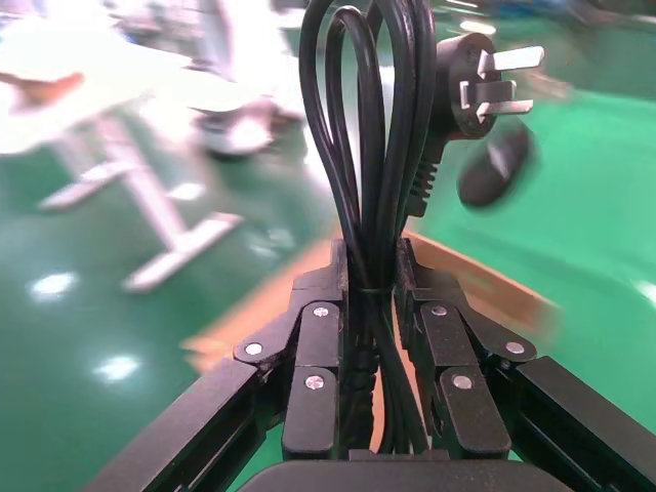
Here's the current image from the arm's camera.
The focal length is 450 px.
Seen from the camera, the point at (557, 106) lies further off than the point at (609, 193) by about 0.148m.
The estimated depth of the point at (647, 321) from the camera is 0.423m.
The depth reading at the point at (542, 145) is 0.633m.
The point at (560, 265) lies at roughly 0.488m from the camera.
